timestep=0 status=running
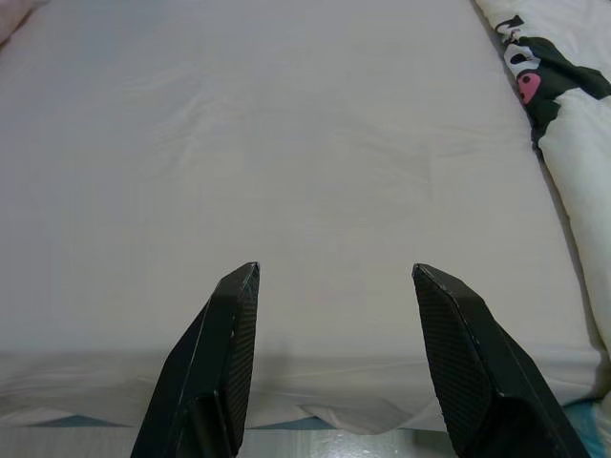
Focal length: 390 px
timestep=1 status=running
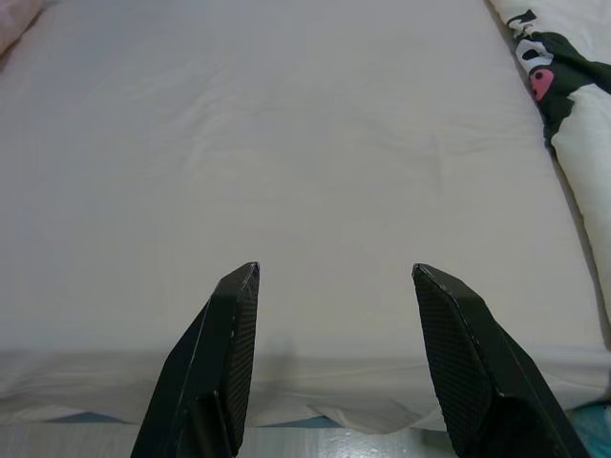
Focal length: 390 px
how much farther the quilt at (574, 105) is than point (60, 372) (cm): 13
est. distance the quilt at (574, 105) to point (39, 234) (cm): 59
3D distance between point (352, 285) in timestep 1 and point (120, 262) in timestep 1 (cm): 20
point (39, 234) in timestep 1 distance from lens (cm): 36
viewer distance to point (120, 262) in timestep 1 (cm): 34
